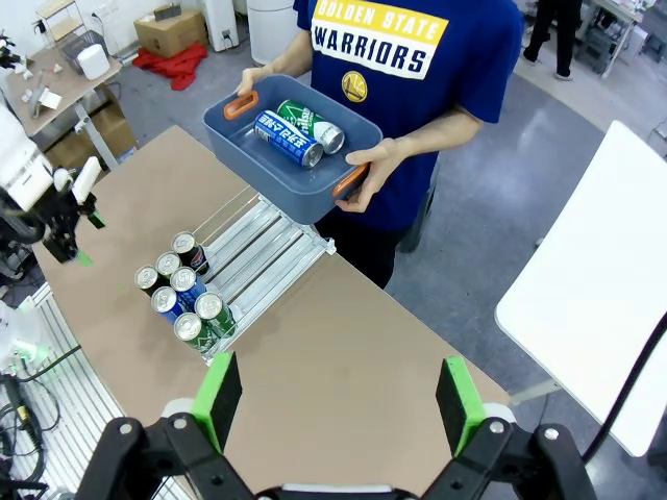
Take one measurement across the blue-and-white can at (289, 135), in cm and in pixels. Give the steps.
Actual size ≈ 4.9 cm
Endpoints: (280, 150), (296, 127)
Apparent size = √((296 - 280)² + (150 - 127)²) = 28 px
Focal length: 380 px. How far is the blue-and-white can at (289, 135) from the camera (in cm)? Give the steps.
Depth = focal length × actual size / apparent size = 380 × 4.9 / 28 = 66.5 cm
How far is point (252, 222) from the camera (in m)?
0.889
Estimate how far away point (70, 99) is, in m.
1.394
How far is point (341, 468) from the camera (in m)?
0.644
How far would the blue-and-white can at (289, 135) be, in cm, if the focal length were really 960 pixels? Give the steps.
Depth = focal length × actual size / apparent size = 960 × 4.9 / 28 = 168.0 cm
